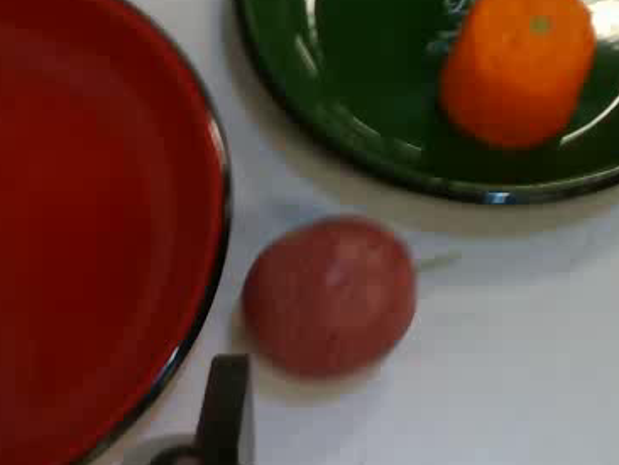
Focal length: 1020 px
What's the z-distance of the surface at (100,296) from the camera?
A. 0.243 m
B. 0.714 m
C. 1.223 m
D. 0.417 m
D.

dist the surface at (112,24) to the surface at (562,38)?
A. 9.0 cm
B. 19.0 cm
B.

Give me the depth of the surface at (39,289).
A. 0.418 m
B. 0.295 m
A.

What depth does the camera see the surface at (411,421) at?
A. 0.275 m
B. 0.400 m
B.

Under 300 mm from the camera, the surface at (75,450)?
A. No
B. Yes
A.

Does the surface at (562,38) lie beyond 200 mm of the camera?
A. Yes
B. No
A.

